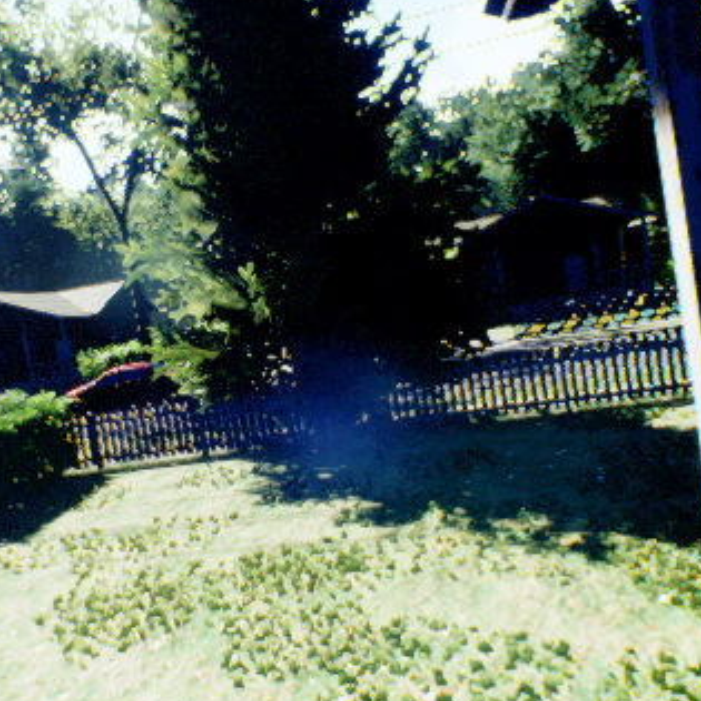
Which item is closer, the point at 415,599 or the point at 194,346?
the point at 415,599

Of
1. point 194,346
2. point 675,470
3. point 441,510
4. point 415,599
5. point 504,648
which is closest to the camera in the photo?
point 504,648

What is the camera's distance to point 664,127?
370 centimetres

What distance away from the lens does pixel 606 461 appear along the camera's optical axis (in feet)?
35.9

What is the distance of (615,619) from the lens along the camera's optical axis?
248 inches

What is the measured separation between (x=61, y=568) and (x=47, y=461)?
23.6ft

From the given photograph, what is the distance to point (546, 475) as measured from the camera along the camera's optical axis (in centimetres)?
1074

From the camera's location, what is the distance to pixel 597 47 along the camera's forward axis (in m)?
54.7

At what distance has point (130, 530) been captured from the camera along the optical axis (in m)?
10.4

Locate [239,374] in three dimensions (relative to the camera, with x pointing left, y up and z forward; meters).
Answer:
(2.01, -0.43, 12.32)

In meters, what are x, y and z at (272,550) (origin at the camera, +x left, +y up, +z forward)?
(1.02, -2.49, 8.82)

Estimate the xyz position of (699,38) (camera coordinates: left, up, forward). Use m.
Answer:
(-1.57, 1.44, 3.59)

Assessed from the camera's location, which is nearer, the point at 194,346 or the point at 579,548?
the point at 579,548

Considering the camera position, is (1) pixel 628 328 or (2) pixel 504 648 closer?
(2) pixel 504 648

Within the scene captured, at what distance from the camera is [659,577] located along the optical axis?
6.95 m

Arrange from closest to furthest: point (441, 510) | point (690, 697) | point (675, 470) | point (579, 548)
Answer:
1. point (690, 697)
2. point (579, 548)
3. point (441, 510)
4. point (675, 470)

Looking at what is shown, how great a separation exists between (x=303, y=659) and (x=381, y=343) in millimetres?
8146

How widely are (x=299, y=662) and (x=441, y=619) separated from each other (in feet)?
4.44

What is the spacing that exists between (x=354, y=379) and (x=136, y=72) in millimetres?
28084

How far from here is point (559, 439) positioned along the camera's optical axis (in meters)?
12.8

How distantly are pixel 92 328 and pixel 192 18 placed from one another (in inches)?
1393

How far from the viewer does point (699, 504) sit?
8.85m

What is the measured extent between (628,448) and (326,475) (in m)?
4.66
